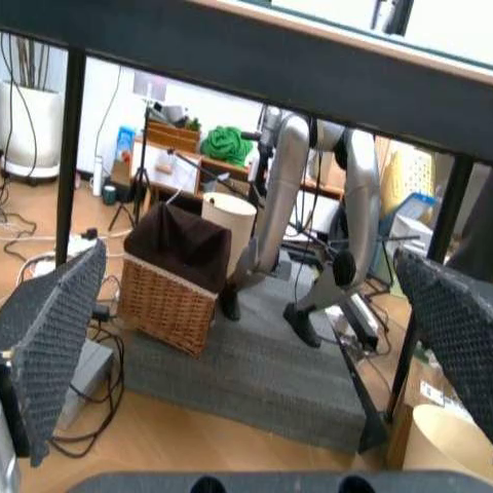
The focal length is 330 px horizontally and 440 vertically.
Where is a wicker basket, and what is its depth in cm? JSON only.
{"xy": [167, 307], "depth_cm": 103.0}
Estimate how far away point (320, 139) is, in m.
1.073
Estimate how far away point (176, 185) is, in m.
2.343
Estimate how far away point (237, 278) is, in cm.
121.9
